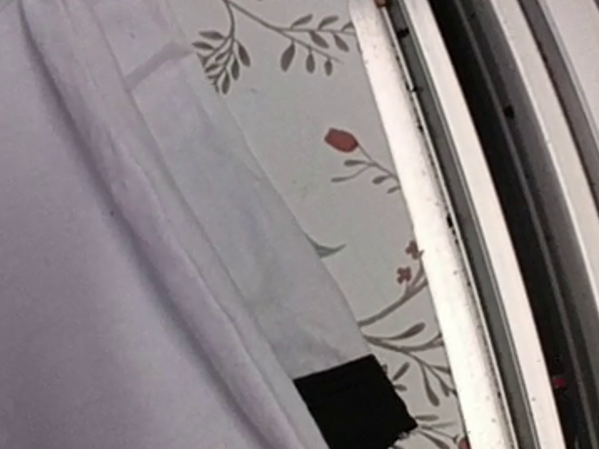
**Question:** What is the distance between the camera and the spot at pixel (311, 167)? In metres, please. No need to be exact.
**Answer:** 0.15

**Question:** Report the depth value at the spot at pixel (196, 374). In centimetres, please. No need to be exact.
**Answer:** 11

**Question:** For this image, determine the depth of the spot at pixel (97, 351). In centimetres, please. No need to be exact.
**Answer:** 11

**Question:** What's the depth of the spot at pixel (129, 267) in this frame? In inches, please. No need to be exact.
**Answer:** 4

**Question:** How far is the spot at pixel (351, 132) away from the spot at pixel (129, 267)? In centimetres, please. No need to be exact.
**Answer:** 7

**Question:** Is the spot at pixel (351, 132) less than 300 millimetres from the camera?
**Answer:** Yep.

